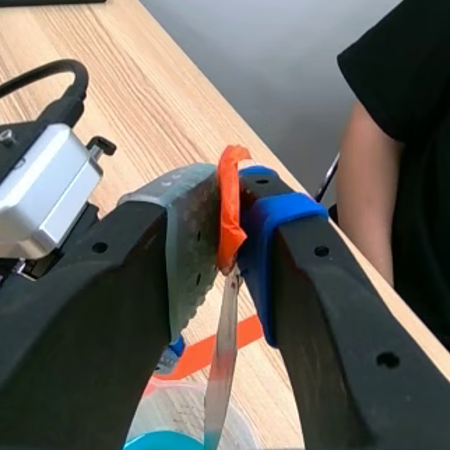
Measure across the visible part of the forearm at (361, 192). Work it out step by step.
Actual size: about 7.9 cm
Opposite edges: (336, 191), (395, 194)
Size in pixels = sqrt((395 - 336)^2 + (194 - 191)^2) = 59 px
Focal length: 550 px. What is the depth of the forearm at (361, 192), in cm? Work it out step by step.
Depth = focal length * actual size / size in pixels = 550 * 7.9 / 59 = 73.6 cm
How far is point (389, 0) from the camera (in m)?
0.855
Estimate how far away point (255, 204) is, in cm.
10.9
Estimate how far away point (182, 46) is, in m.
0.928
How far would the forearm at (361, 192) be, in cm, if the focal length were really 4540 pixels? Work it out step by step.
Depth = focal length * actual size / size in pixels = 4540 * 7.9 / 59 = 607.9 cm
